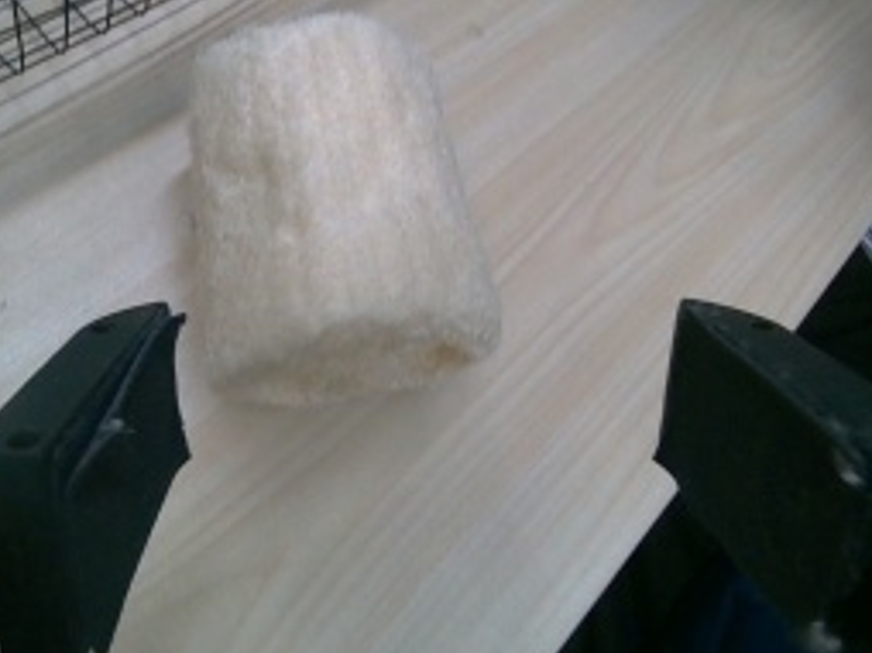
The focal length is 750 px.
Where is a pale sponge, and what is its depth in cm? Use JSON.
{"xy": [348, 293], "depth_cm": 14.0}
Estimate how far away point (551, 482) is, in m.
0.21
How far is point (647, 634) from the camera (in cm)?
26.8
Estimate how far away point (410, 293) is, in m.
0.14
